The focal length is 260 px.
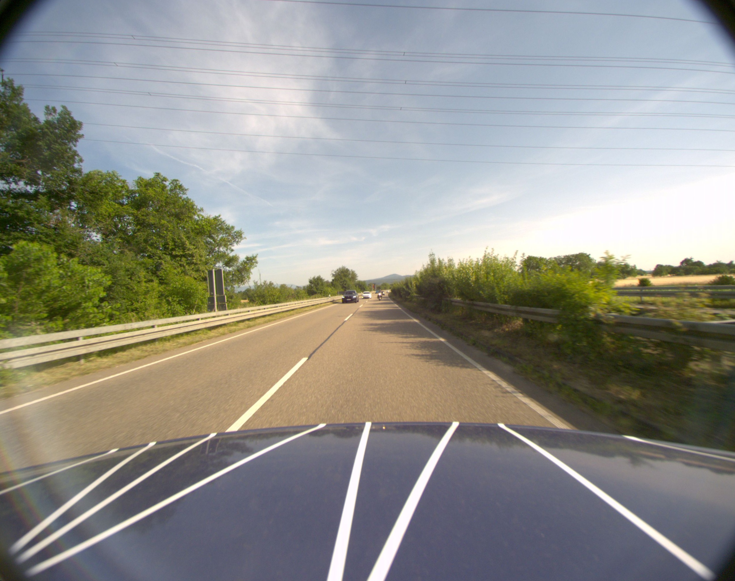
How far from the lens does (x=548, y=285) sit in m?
5.33

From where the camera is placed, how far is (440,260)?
16.2 m

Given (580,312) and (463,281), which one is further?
(463,281)

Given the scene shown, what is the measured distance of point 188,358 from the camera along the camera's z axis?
7.12 metres

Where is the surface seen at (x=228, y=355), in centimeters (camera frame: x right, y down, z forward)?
(-403, 177, 739)

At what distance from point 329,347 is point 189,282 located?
35.8ft

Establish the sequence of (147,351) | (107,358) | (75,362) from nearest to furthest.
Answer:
(75,362) < (107,358) < (147,351)

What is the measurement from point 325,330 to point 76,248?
17.0 metres

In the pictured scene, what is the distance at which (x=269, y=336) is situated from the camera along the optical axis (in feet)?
33.9

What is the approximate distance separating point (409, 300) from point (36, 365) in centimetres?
2535

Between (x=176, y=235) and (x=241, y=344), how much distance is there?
2579 cm

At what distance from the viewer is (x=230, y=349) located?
8.17 m

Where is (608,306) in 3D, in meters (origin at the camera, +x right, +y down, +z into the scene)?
(4.03, 0.22, 4.33)

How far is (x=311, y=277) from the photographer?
54.3 metres

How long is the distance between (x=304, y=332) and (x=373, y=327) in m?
3.09

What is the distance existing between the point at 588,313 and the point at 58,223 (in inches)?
1029

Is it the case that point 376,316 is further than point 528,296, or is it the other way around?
point 376,316

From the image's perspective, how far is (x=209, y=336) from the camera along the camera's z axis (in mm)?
10023

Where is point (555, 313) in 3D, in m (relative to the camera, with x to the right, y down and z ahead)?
(3.70, 0.40, 5.13)

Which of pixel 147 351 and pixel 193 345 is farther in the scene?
pixel 193 345

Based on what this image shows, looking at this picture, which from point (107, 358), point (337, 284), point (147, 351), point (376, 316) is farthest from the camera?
point (337, 284)

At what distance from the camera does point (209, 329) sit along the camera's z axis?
394 inches

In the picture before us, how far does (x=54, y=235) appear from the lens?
15339 millimetres
